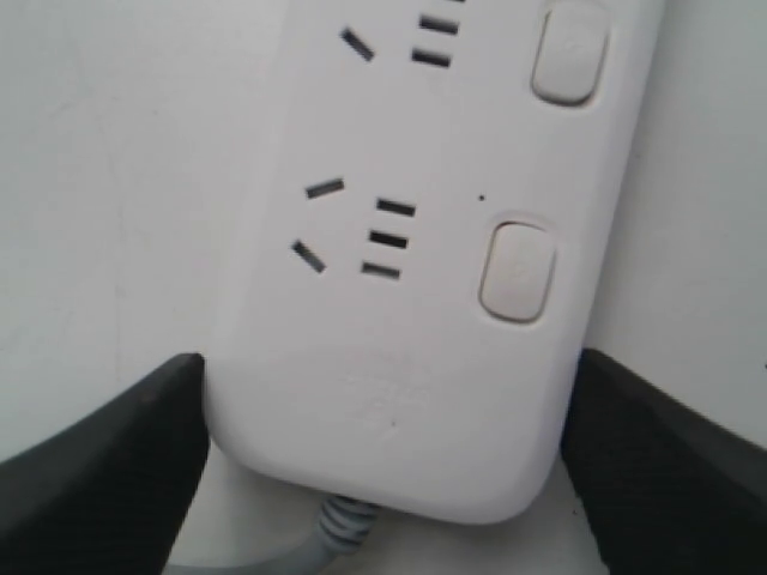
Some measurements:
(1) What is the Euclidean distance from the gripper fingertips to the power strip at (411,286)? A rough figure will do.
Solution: About 3 cm
